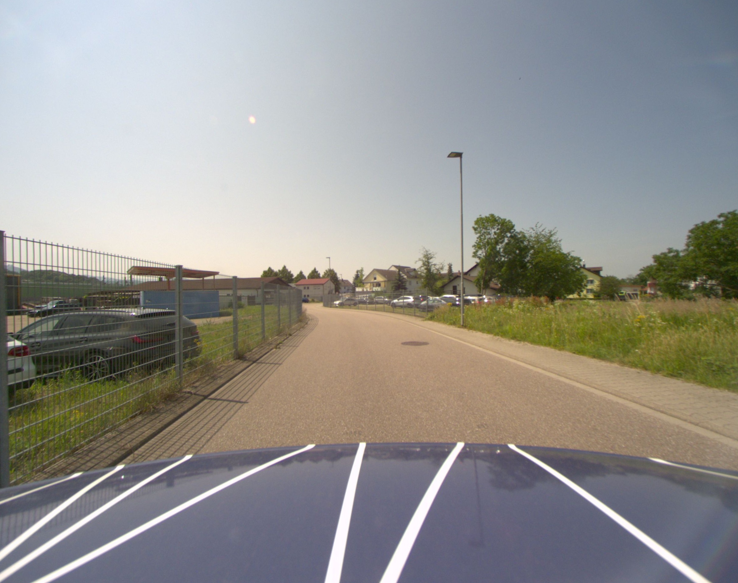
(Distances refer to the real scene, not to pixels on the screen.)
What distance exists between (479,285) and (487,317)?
47156mm

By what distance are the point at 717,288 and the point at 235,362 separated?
213ft

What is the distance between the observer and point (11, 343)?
2329mm

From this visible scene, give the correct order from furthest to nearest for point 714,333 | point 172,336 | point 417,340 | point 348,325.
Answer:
point 348,325 → point 417,340 → point 714,333 → point 172,336

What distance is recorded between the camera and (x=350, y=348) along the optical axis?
9178mm

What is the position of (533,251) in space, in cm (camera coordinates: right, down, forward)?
(2808, -677, 5013)

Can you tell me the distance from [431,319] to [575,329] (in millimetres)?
9974

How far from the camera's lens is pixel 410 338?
36.1ft

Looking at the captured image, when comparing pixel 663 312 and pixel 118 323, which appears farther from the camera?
pixel 663 312

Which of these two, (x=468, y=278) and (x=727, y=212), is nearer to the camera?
(x=727, y=212)

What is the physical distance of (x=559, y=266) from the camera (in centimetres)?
4987

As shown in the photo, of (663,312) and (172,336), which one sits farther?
(663,312)

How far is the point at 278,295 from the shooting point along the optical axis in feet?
39.7

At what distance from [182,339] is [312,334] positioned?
26.8ft

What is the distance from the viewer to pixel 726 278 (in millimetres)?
37116

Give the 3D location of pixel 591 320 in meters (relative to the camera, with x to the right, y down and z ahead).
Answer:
(5.88, 0.77, 7.77)

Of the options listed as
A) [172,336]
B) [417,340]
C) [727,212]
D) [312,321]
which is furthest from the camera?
[727,212]

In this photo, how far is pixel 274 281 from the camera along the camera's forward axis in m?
72.2

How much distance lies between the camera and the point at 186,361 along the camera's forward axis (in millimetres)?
4968

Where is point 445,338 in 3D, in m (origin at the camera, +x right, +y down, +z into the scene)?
(2.84, 1.76, 10.87)

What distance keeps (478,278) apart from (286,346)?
172 feet

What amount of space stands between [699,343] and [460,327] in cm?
787

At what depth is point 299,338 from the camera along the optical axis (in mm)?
11922
